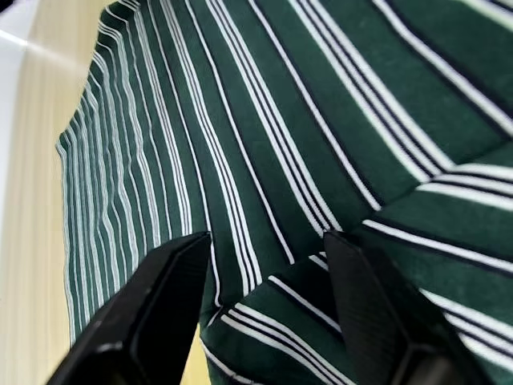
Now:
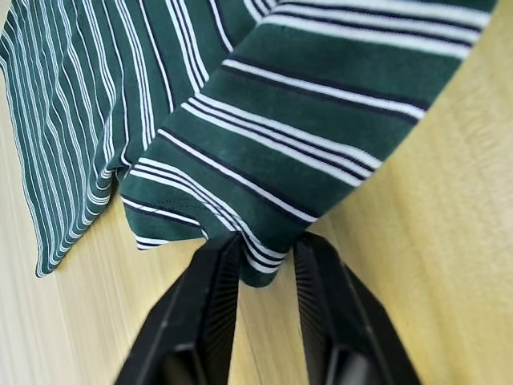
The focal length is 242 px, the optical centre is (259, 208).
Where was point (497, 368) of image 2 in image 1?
out of view
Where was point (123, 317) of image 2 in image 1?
out of view
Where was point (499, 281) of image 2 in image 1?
out of view
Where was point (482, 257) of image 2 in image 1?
out of view
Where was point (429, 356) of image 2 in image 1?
out of view
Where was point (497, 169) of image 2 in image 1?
out of view
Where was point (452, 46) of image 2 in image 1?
out of view
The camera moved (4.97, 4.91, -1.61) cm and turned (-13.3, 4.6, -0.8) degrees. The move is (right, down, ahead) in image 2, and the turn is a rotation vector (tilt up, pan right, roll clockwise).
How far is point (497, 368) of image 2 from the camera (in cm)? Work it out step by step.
Match in image 1: out of view, so can't triangulate
Estimated depth: about 8.0 cm
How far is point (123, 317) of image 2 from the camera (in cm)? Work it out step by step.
Match in image 1: out of view, so can't triangulate
Estimated depth: about 20.4 cm
